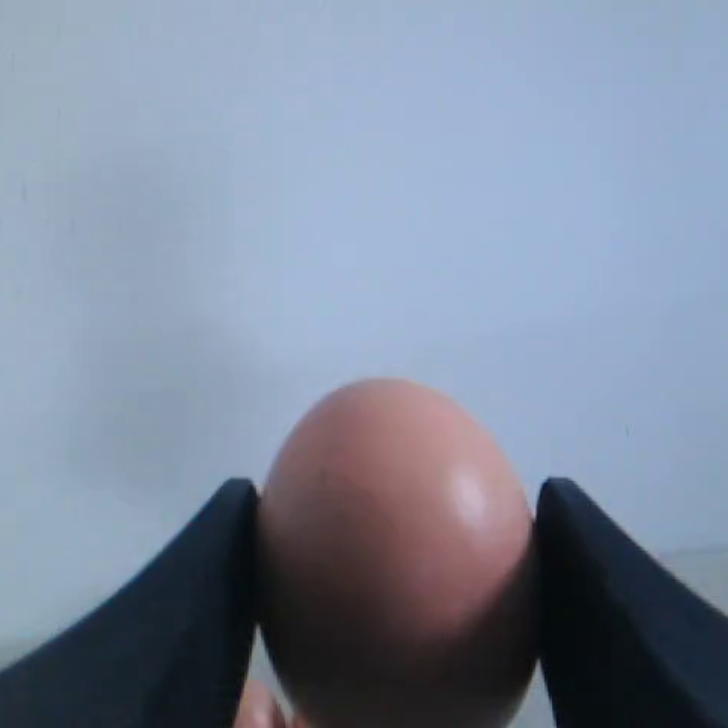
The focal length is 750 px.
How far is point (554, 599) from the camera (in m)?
0.107
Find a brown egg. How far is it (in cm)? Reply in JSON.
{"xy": [396, 519], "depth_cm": 9.6}
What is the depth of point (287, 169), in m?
0.525
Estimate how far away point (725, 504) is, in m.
0.551
